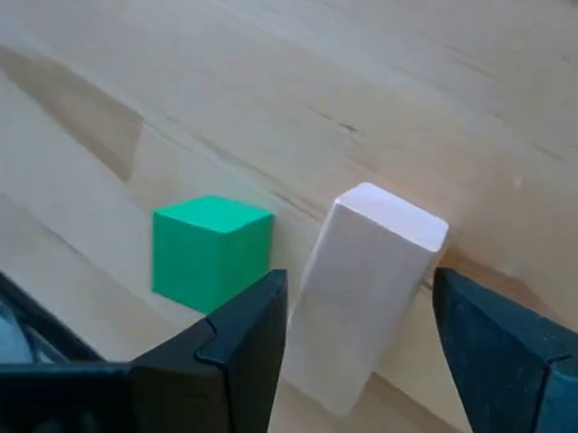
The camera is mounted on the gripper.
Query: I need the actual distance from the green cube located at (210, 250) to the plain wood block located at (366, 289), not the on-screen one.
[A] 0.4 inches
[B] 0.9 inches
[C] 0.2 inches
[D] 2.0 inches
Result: [D] 2.0 inches
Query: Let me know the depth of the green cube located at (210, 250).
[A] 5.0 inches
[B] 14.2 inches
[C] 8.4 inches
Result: [A] 5.0 inches
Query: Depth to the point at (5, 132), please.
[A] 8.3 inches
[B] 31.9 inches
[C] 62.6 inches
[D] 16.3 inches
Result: [A] 8.3 inches
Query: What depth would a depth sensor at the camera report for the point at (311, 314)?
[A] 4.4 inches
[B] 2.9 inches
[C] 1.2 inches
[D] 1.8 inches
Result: [A] 4.4 inches
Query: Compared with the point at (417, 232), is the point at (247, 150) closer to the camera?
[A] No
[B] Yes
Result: [A] No
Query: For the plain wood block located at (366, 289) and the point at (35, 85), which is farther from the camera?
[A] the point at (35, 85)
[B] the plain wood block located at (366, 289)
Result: [A] the point at (35, 85)
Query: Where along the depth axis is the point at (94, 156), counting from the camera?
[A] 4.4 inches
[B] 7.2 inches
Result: [B] 7.2 inches
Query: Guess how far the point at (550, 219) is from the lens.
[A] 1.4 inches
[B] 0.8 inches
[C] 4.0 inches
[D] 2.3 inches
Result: [C] 4.0 inches
